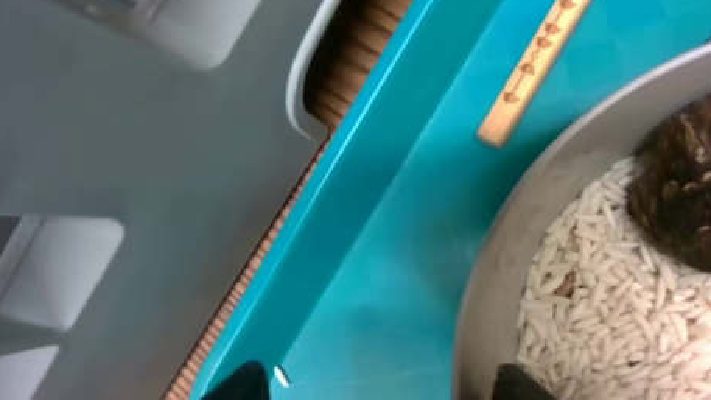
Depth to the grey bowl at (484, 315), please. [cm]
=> 9.7 centimeters.
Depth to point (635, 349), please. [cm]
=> 10.5 centimeters.
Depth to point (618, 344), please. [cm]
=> 10.5 centimeters.
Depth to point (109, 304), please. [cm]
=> 11.5 centimeters.
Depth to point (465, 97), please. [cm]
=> 13.4 centimeters.
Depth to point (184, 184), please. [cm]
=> 11.1 centimeters.
